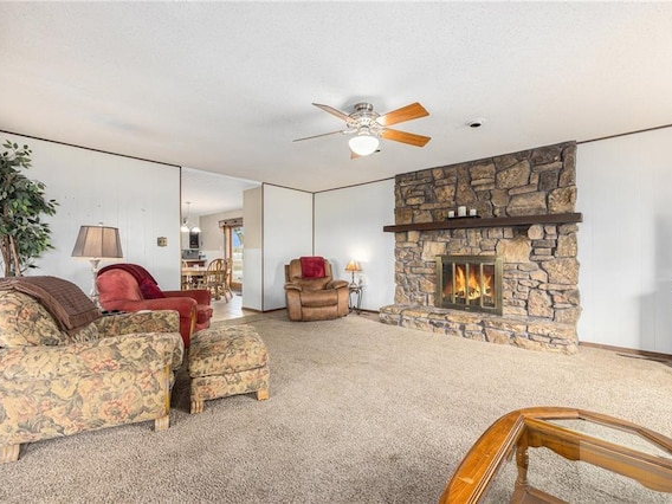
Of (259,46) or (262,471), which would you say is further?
(259,46)

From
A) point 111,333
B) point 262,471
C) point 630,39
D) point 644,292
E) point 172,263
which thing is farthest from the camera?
point 172,263

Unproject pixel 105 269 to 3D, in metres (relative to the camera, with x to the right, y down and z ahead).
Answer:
(-2.30, 0.17, 3.32)

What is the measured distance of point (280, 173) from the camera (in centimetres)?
538

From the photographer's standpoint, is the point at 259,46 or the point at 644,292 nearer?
the point at 259,46

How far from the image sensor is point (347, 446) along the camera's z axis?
1808mm

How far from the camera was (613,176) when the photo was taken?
11.6 feet

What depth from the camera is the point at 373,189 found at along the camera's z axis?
5932 mm

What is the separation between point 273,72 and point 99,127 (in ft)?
7.47

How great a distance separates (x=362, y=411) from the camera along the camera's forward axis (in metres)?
2.21

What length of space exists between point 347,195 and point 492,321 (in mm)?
3581

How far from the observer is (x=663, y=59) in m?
2.11

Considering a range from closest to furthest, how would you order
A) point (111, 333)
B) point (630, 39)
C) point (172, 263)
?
1. point (630, 39)
2. point (111, 333)
3. point (172, 263)

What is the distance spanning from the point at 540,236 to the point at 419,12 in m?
3.24

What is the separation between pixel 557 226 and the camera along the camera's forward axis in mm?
3823

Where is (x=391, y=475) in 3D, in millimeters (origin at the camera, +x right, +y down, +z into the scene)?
(277, 1106, 1575)

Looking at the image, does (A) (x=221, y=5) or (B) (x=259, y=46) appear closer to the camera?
(A) (x=221, y=5)

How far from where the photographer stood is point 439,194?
494cm

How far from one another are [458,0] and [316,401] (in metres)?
2.65

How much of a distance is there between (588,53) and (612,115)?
138cm

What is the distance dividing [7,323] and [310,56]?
7.56ft

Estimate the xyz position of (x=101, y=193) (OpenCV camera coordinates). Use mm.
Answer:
(-3005, -753, 4239)

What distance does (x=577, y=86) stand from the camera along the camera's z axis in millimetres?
2488
